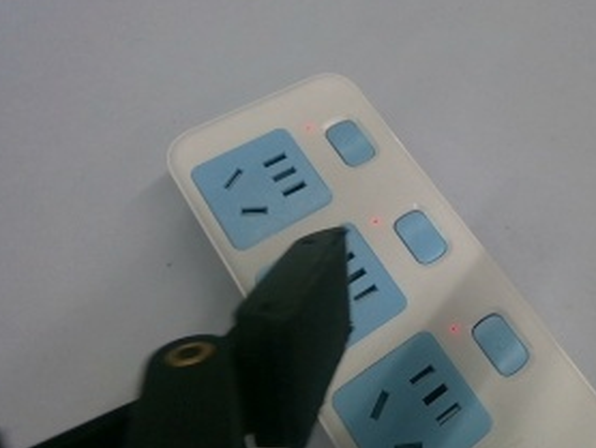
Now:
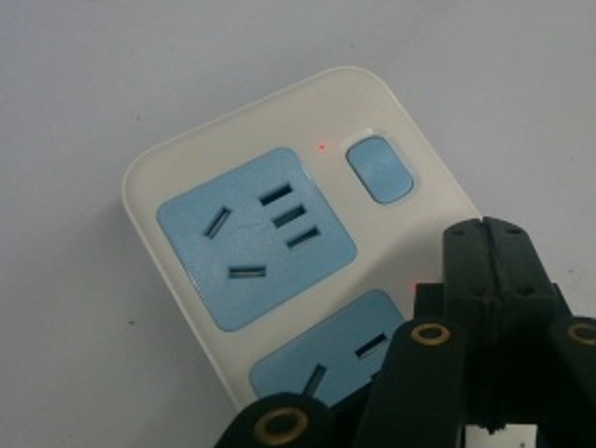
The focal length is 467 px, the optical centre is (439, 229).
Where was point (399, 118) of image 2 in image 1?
[365, 108]
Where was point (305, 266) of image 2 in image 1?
[295, 208]
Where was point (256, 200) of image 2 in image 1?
[261, 164]
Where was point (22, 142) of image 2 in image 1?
[91, 139]
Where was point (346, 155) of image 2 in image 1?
[325, 133]
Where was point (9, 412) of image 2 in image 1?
[84, 325]
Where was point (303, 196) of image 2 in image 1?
[294, 161]
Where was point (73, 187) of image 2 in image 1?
[127, 170]
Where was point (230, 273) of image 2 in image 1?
[242, 212]
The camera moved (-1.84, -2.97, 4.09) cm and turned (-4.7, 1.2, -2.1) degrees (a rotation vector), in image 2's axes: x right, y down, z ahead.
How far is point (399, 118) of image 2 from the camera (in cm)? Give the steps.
In image 1: (365, 108)
Lens distortion: small
Without the rotation = (365, 108) rotated by (4.7, -1.2, 2.1) degrees = (358, 63)
Disparity in y = 63 - 118 = -55 px
Pixels from centre = 63 - 229 = -166 px
Depth = (focal length * move down - pixels from centre * move ahead) / disparity = (467 * (-2.97) - (-166) * 4.09) / (-55) = (-1386.99 - (-678.94)) / (-55) = -708.05 / (-55) = 12.9 cm
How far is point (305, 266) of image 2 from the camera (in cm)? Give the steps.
In image 1: (295, 208)
Lens distortion: small
Without the rotation = (295, 208) rotated by (4.7, -1.2, 2.1) degrees = (285, 164)
Disparity in y = 164 - 266 = -102 px
Pixels from centre = 164 - 229 = -65 px
Depth = (focal length * move down - pixels from centre * move ahead) / disparity = (467 * (-2.97) - (-65) * 4.09) / (-102) = (-1386.99 - (-265.85)) / (-102) = -1121.14 / (-102) = 11.0 cm
